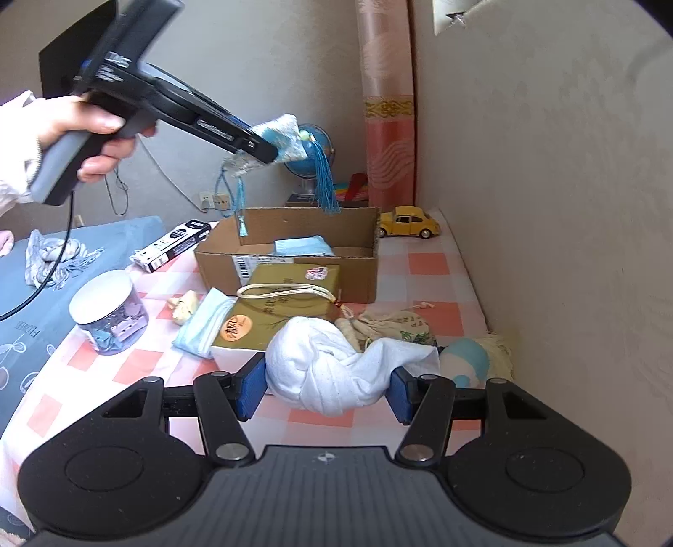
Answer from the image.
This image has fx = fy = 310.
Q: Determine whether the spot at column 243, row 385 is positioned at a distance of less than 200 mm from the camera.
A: Yes
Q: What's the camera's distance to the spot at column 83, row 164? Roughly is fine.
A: Around 164 mm
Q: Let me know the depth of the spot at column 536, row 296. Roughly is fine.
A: Around 219 mm
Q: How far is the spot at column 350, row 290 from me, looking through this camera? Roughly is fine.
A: Around 360 mm
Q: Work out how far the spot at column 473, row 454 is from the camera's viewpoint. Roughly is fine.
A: Around 54 mm
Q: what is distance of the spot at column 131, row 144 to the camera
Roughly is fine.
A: Around 183 mm
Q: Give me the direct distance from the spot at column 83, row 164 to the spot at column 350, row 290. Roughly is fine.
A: Around 298 mm
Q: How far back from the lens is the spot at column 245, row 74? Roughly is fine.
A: Around 1080 mm
